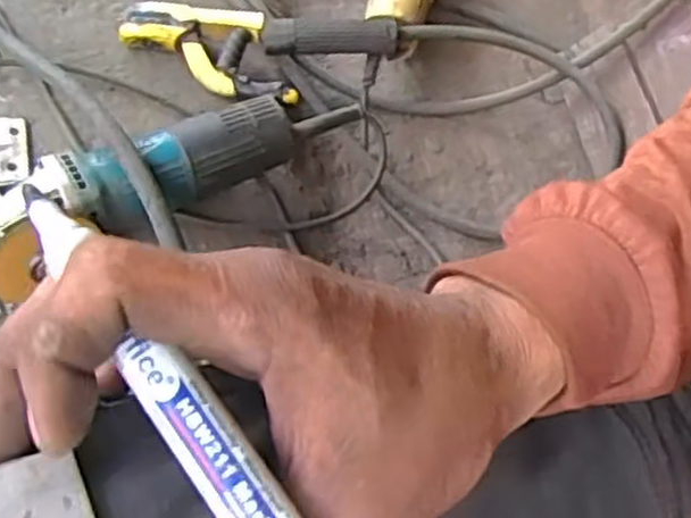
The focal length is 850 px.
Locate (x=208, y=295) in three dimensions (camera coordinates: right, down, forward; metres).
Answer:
(-0.031, 0.008, 0.194)

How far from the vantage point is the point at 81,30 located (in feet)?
2.572

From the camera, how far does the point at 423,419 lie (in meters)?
0.214

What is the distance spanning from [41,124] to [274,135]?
0.662 feet

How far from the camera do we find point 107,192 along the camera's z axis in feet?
2.024

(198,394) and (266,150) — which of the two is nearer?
(198,394)

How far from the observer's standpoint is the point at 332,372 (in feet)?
0.674

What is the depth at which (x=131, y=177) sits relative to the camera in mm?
623

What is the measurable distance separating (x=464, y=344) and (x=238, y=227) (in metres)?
0.474

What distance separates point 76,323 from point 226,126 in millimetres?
489

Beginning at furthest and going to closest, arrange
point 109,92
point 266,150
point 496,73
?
1. point 496,73
2. point 109,92
3. point 266,150

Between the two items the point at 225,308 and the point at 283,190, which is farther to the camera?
the point at 283,190

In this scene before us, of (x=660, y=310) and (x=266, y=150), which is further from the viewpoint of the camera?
(x=266, y=150)

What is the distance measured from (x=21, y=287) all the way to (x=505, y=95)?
0.479m

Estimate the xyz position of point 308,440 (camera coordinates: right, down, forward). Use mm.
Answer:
(-9, 44, 206)

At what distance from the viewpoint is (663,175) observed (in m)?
0.291

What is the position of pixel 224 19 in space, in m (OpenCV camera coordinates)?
(-0.110, -0.217, 0.775)

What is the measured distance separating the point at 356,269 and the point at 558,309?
48.5 cm

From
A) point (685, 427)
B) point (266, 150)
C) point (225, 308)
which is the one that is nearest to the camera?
point (225, 308)

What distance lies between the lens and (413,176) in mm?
800

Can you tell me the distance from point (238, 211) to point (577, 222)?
1.506 feet

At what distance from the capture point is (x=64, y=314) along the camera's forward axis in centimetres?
18.5

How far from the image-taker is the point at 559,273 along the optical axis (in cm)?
25.8
